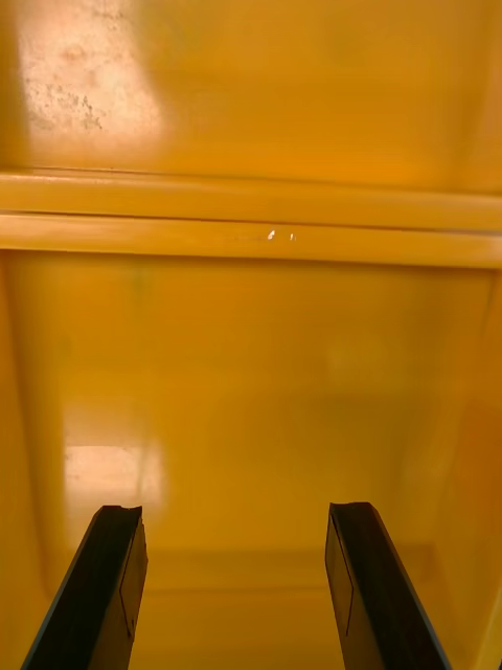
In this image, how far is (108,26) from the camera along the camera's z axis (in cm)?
20.5

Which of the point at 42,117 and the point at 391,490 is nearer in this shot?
the point at 42,117

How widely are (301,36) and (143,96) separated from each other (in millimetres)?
89

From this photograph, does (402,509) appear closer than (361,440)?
No

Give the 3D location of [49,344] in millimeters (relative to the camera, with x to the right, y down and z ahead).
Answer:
(-118, 12, 252)

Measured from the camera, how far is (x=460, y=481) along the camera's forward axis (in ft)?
0.956

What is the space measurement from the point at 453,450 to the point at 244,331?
17.9cm

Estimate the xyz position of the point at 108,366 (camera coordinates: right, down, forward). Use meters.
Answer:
(-0.084, 0.026, 0.258)

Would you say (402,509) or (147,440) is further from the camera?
(402,509)

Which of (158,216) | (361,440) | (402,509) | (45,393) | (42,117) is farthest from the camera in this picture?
(402,509)

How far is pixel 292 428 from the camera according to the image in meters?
0.281

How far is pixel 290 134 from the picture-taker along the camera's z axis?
0.744 feet

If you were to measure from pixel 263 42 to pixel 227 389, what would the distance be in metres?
0.199

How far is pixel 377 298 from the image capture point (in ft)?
0.843

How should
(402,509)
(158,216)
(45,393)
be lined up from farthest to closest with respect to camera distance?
1. (402,509)
2. (45,393)
3. (158,216)

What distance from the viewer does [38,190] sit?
0.167 m

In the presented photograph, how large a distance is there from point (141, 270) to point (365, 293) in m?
0.137

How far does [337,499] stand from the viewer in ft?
0.992

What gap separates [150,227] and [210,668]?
0.954 ft

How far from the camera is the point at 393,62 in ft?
0.718

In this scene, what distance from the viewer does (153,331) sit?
253 mm

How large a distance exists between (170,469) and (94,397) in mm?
73

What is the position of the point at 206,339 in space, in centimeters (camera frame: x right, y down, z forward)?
(-2.1, 0.9, 25.7)
